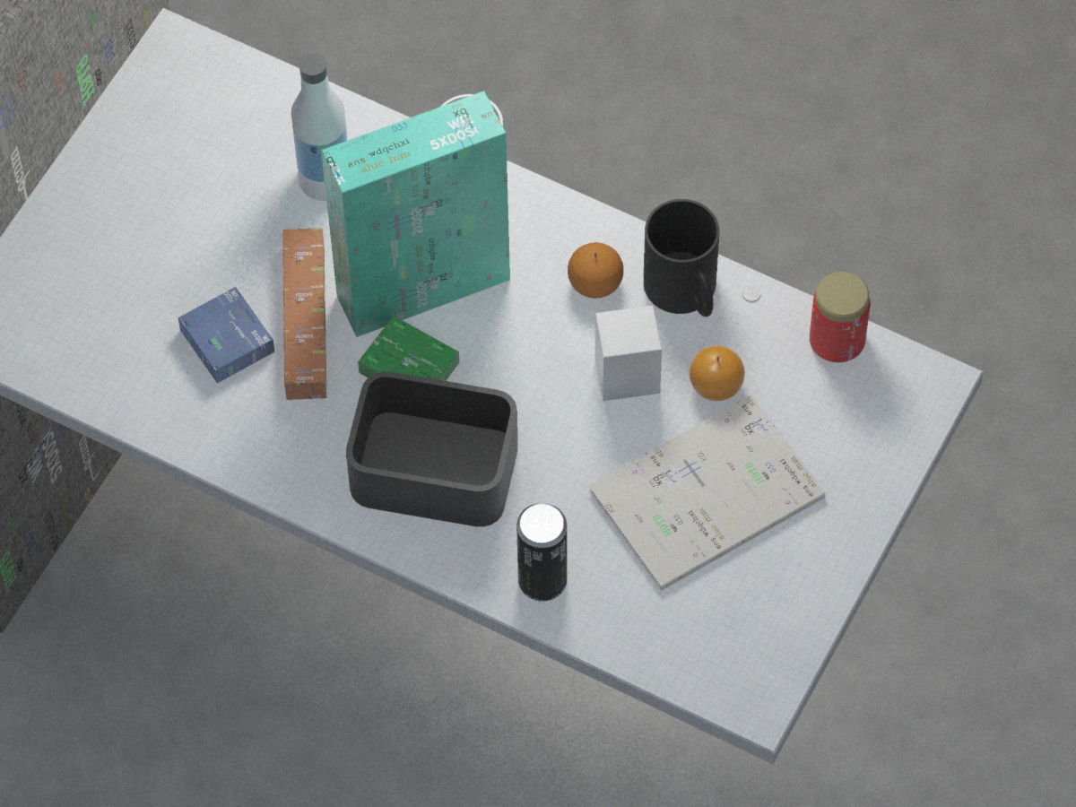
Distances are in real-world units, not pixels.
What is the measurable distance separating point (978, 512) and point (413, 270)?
1.079 metres

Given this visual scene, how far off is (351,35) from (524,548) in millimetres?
1508

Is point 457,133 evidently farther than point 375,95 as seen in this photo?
No

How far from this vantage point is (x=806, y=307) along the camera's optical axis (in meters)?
4.198

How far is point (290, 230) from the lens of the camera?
421.0cm

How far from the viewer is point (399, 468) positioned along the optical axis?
4.097 m

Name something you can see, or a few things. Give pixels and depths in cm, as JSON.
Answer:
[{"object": "box", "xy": [628, 352], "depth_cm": 405.8}]

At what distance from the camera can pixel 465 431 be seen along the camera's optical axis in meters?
4.119

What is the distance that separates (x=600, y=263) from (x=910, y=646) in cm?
87.3

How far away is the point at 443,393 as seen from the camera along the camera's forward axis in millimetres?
4071

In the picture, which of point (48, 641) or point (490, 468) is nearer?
point (490, 468)

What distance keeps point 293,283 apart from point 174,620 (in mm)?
776

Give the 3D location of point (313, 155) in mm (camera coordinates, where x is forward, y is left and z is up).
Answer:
(4192, 252, 278)

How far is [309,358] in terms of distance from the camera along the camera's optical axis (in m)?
4.128

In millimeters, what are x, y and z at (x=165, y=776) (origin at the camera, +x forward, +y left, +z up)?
(4697, 468, -468)

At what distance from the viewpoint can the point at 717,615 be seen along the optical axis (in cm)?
400.9

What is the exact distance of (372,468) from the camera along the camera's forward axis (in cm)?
400.8

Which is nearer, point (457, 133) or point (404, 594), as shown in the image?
point (457, 133)
